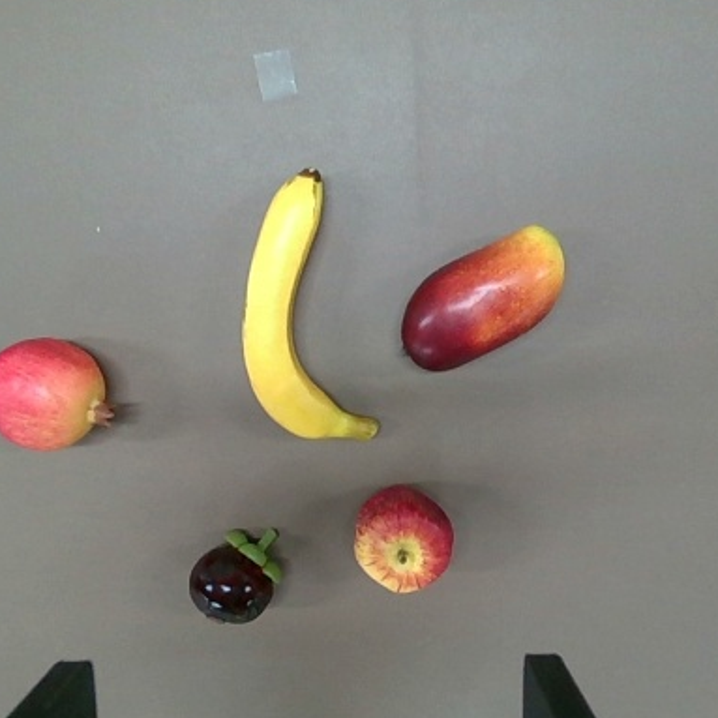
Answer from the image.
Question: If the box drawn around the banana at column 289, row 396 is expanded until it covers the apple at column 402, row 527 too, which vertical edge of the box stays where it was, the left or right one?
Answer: Left

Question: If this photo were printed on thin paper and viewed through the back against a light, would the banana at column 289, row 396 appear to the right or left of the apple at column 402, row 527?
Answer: Right

